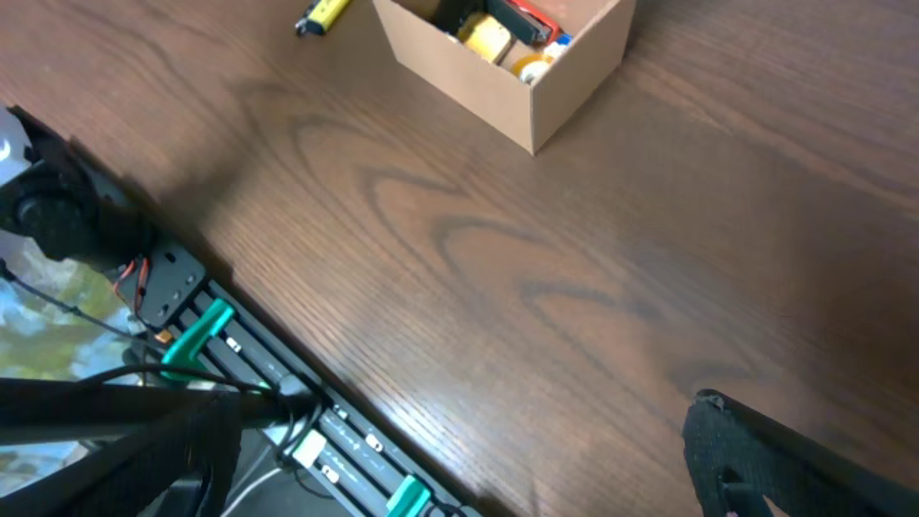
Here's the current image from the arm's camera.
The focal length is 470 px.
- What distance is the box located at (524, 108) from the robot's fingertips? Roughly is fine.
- About 34 cm
